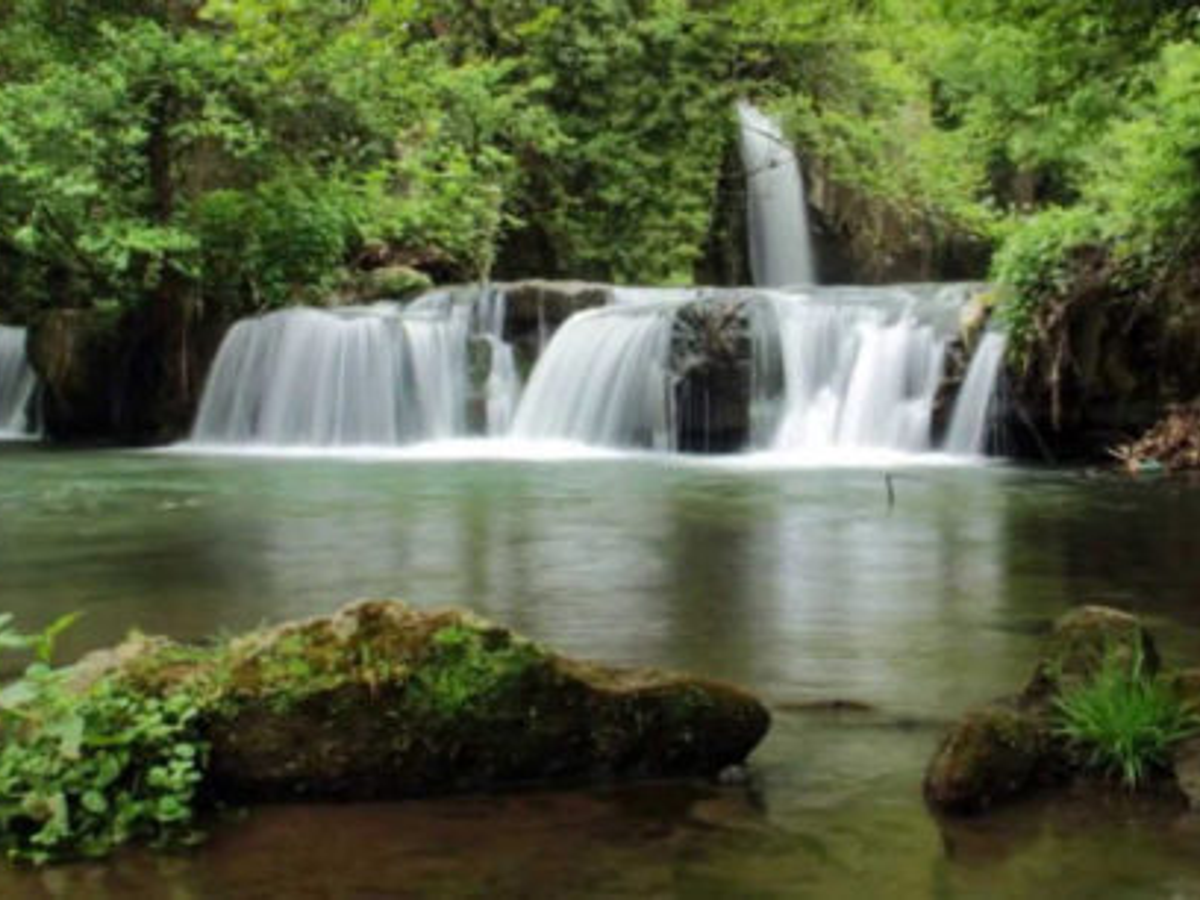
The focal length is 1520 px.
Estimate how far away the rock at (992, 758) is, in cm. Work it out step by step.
Endpoints: (923, 797), (1058, 741)
Physical span ≈ 40.1 cm
Span in pixels = √((1058 − 923)² + (797 − 741)²) = 146 px
Depth = focal length × physical span / span in pixels = 1520 × 40.1 / 146 = 417.5 cm
